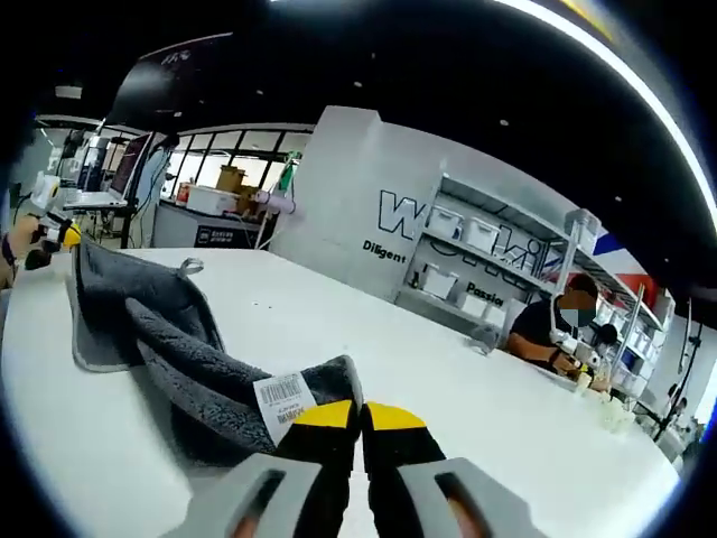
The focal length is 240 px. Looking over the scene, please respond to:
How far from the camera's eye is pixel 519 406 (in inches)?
17.53

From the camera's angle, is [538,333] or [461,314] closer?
[538,333]

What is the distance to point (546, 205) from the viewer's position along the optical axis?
2088mm

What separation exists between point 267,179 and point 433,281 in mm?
3058

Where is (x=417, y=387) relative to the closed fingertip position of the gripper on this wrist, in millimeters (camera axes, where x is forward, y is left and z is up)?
(301, -101, -139)

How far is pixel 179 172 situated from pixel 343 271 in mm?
4990

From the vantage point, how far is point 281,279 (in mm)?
802

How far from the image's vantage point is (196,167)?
378.7 cm

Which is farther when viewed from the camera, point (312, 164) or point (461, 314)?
point (312, 164)

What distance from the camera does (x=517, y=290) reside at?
2.304 metres

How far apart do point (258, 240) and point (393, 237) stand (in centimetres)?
152.2

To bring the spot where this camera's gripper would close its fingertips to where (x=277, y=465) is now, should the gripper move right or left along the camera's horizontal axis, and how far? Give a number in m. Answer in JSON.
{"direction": "left", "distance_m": 0.037}

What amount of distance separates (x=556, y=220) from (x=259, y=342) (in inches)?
126.83

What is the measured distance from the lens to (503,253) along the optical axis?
7.591 ft

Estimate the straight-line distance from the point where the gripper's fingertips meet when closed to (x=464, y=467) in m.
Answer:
0.078

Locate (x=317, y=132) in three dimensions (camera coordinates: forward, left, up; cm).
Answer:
(245.7, 53.6, 195.1)

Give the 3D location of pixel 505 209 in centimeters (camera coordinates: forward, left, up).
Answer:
(187.8, -140.2, 77.1)

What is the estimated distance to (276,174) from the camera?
3.323 metres

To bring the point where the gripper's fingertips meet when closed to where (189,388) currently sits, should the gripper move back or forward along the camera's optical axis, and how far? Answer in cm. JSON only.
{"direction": "forward", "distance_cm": 2.3}

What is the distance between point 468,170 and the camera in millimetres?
2315

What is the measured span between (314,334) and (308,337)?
1.05 inches

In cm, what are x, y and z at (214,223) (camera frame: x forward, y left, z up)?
(191.3, 141.1, 63.1)

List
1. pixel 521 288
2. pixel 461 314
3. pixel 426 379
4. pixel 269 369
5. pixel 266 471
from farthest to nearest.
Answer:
1. pixel 521 288
2. pixel 461 314
3. pixel 426 379
4. pixel 269 369
5. pixel 266 471

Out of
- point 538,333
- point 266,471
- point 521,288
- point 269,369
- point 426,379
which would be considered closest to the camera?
point 266,471

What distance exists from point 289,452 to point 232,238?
2613 millimetres

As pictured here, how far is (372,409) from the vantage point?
9.7cm

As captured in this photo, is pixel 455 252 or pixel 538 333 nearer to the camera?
pixel 538 333
